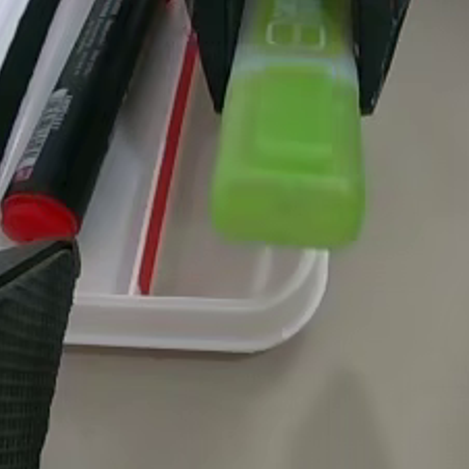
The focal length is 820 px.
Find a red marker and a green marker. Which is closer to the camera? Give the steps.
Red marker: pixel (90, 71), depth: about 21.1 cm
Green marker: pixel (293, 96), depth: about 15.4 cm
Depths: 15.4 < 21.1
Closer to the camera: green marker
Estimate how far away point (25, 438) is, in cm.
8.5
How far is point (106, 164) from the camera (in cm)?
21.1
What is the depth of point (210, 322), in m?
0.171
